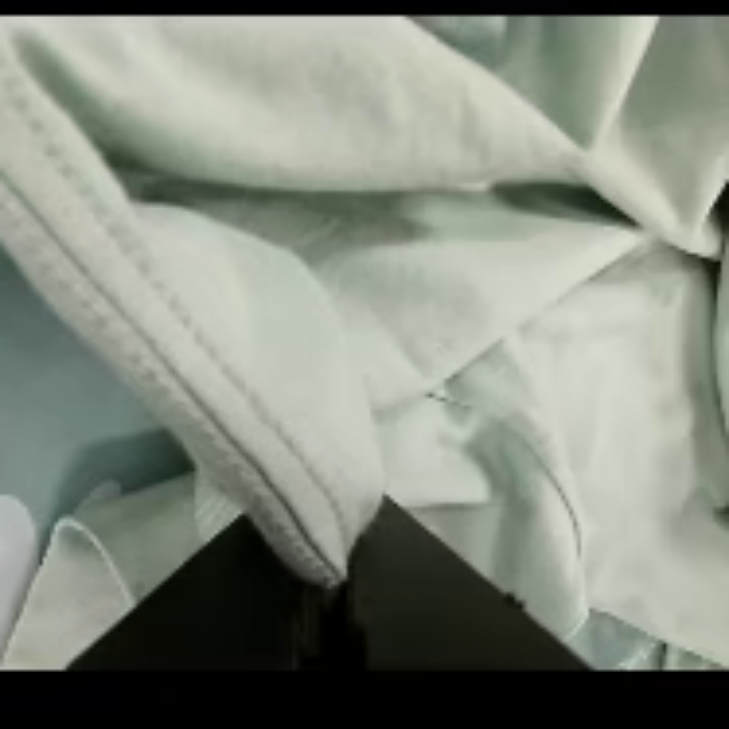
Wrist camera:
camera to the surface at (x=21, y=403) distance pls
Measure in centimeters. 17.0 cm
What's the range from the camera to the surface at (x=56, y=438) (centimeters)? 17.6 cm
Please report the distance between the lens and the surface at (x=72, y=481). Measure in centimeters. 18.1 cm
Let me check the distance from the surface at (x=21, y=403) to the surface at (x=56, y=497). Measure in centimeters. 2.2 cm
